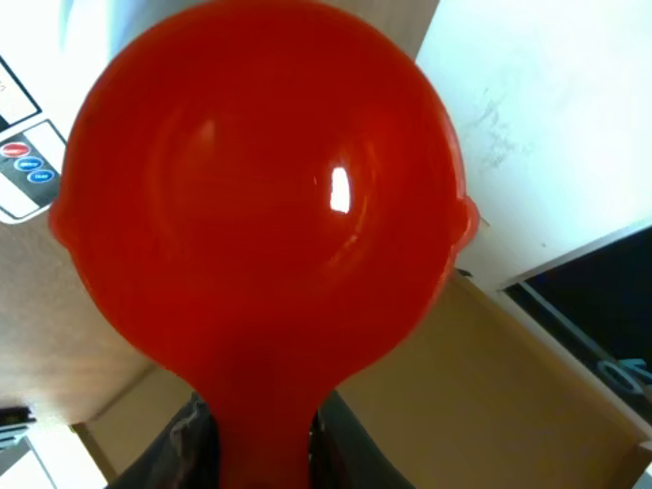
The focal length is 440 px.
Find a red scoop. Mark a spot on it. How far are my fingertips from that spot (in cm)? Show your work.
Where the fingertips would meet: pixel (270, 401), depth ≈ 9.5 cm
Red scoop: pixel (264, 215), depth ≈ 8.0 cm
Ahead = object depth - fingertip depth = 8.0 - 9.5 = -1.5 cm
Right of the fingertips ≈ -0.1 cm
Down from the fingertips ≈ -3.9 cm
Distance = sqrt(ahead^2 + right^2 + down^2) = sqrt((-1.5)^2 + (-0.1)^2 + (-3.9)^2) = 4.2 cm
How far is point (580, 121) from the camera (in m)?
0.524
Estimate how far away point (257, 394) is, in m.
0.078
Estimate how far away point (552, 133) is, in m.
0.565
